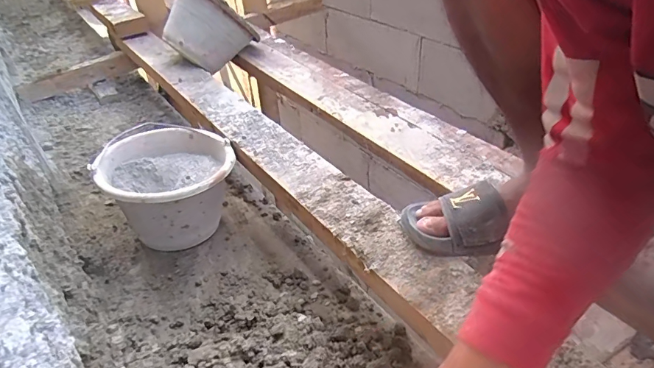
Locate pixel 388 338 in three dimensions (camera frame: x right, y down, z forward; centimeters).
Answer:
(9.4, 23.6, 63.3)

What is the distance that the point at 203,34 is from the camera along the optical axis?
104.9 cm

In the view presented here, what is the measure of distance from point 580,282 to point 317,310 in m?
0.429

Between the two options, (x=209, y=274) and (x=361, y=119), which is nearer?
(x=209, y=274)

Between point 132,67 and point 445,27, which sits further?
point 132,67

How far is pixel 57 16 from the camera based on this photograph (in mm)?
2109

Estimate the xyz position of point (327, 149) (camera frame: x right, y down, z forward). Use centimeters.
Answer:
(0.2, -17.2, 208.6)

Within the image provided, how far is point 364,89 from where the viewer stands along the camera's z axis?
0.941 metres

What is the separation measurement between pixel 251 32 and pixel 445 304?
85.3 cm

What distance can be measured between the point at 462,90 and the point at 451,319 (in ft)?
3.024

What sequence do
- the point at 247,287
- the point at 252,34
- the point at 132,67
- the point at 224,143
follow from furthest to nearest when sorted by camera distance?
the point at 132,67
the point at 252,34
the point at 224,143
the point at 247,287

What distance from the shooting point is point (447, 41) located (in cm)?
122.3

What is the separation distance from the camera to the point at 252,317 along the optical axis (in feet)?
2.081

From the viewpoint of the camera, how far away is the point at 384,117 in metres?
0.842

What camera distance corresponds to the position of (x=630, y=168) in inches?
11.80

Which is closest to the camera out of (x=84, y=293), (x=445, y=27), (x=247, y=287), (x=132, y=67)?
(x=84, y=293)

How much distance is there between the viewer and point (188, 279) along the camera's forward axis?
72.1cm

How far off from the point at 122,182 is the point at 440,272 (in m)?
0.578

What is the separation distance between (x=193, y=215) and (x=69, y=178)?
39.7 centimetres

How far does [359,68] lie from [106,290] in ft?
4.118

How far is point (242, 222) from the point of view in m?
0.854

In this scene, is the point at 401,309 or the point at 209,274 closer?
the point at 401,309

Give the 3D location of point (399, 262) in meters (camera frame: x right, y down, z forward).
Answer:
(0.093, 0.101, 0.534)
